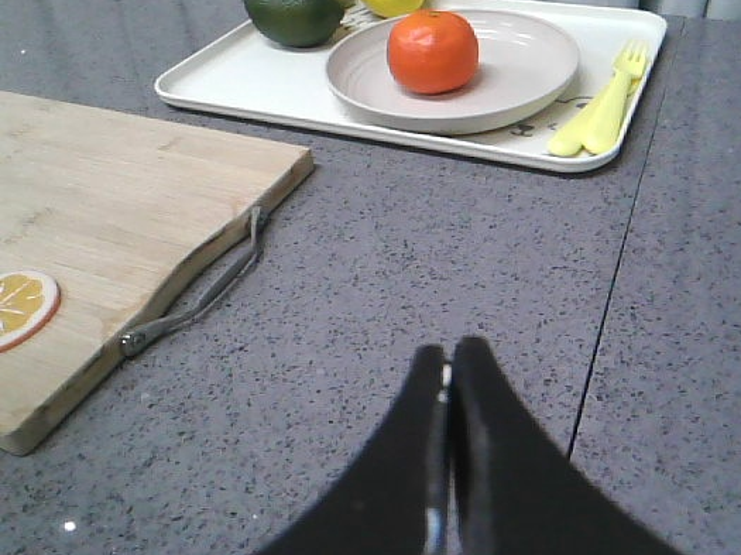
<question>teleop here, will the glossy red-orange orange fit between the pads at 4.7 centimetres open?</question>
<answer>No</answer>
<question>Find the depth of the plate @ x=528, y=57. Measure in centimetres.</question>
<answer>58.4 centimetres</answer>
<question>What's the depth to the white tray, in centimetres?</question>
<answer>60.1 centimetres</answer>
